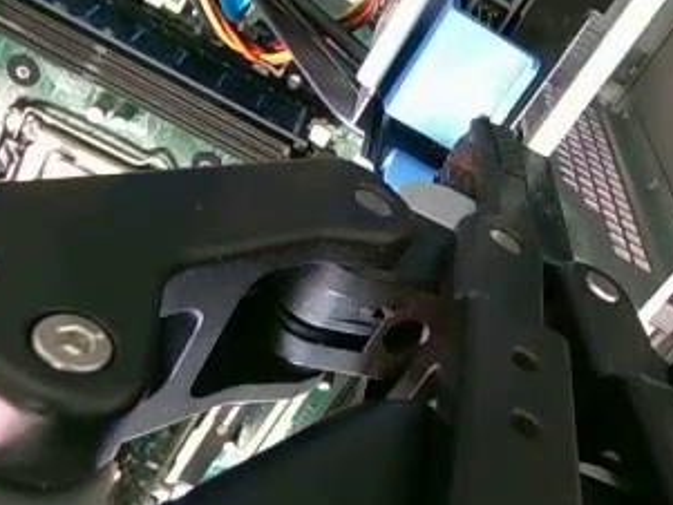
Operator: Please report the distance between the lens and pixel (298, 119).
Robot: 319 mm
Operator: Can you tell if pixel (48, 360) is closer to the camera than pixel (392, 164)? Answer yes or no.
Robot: Yes
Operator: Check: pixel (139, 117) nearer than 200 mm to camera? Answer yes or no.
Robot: No
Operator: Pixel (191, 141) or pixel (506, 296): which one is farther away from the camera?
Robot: Pixel (191, 141)
